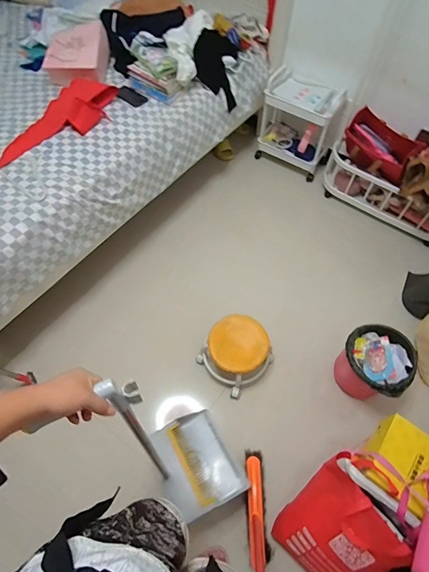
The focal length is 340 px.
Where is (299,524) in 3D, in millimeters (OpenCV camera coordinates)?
(283, 795, 1107)

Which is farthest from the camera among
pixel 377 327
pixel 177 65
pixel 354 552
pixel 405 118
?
pixel 405 118

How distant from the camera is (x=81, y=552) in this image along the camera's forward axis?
0.386 meters

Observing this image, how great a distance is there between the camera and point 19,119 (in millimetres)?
1529

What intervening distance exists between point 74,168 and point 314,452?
153.1 cm

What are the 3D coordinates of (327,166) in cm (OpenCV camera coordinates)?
(71.9, -75.4, 217.5)

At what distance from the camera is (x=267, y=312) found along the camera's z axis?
1.680 meters

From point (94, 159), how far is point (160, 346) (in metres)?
0.904

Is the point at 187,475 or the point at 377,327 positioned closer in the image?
the point at 187,475

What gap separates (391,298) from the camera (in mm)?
1967

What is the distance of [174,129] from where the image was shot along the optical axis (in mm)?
1584

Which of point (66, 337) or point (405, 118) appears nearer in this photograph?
point (66, 337)

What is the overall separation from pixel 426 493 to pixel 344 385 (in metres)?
0.570

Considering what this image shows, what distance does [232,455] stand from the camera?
1.213 metres

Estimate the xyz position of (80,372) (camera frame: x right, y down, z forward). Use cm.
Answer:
(-19.1, 12.4, 48.5)

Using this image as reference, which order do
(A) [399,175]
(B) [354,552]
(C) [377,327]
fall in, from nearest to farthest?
(B) [354,552] < (C) [377,327] < (A) [399,175]

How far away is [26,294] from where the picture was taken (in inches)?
49.68

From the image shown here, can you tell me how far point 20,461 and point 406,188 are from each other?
211.0 centimetres

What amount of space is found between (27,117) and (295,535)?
6.482 feet

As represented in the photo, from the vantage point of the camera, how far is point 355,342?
1373mm

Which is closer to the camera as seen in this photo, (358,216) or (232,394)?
(232,394)

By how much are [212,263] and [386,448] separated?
1.099 metres

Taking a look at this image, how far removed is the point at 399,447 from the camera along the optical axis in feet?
3.436
